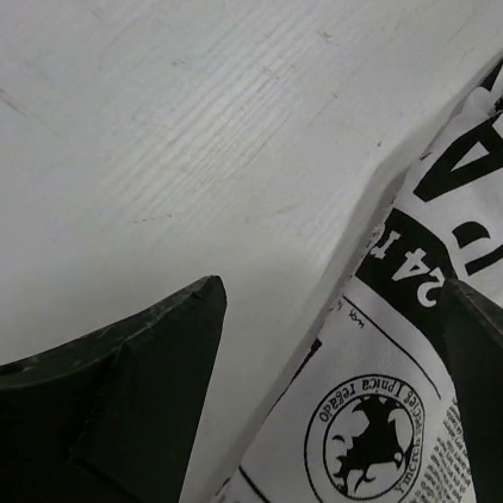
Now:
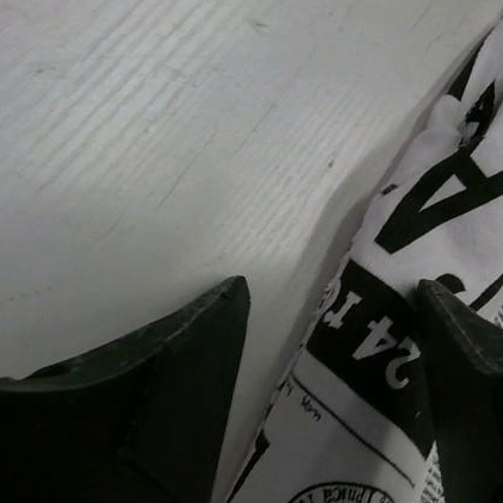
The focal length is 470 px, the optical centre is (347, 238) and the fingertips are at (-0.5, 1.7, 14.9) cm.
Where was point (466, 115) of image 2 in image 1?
[495, 103]
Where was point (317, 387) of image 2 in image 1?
[362, 303]
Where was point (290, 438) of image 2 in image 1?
[338, 340]
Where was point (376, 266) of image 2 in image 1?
[414, 211]
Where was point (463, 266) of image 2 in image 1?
[487, 217]
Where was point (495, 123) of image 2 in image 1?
out of view
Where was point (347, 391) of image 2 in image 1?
[386, 306]
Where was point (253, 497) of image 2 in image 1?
[306, 384]
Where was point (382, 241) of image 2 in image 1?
[419, 193]
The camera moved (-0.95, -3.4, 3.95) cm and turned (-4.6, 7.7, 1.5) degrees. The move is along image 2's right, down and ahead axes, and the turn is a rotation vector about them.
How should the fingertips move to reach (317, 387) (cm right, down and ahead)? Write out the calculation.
In image 1: (362, 303)
Lens distortion: small
With the camera's turn undone = (362, 303) rotated by (4.6, -7.7, -1.5) degrees = (300, 265)
Shift in y = 265 - 387 = -122 px
Pixels from centre = 265 - 238 = 27 px
Depth = (focal length * move down - pixels from centre * move ahead) / shift = (470 * (-3.4) - 27 * 3.95) / (-122) = (-1598 - 106.65) / (-122) = -1704.65 / (-122) = 14.0 cm
Right of the camera = (x - centre x) * depth / focal length = (317 - 347) * 14.0 / 470 = -0.9 cm
Down from the camera = (y - centre y) * depth / focal length = (387 - 238) * 14.0 / 470 = 4.4 cm
From the fingertips = (right, down, depth) - fingertips = (-0.9, 4.4, 14.0) - (-0.5, 1.7, 14.9) = (-0.4, 2.7, -0.9) cm
Is that point where the fingertips would close? maybe
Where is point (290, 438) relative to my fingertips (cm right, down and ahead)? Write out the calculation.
In image 1: (338, 340)
Lens distortion: small
With the camera's turn undone = (338, 340) rotated by (4.6, -7.7, -1.5) degrees = (277, 303)
Shift in y = 303 - 438 = -135 px
Pixels from centre = 303 - 238 = 65 px
Depth = (focal length * move down - pixels from centre * move ahead) / shift = (470 * (-3.4) - 65 * 3.95) / (-135) = (-1598 - 256.75) / (-135) = -1854.75 / (-135) = 13.7 cm
Right of the camera = (x - centre x) * depth / focal length = (290 - 347) * 13.7 / 470 = -1.7 cm
Down from the camera = (y - centre y) * depth / focal length = (438 - 238) * 13.7 / 470 = 5.8 cm
From the fingertips = (right, down, depth) - fingertips = (-1.7, 5.8, 13.7) - (-0.5, 1.7, 14.9) = (-1.2, 4.1, -1.2) cm
Is that point where the fingertips would close? maybe
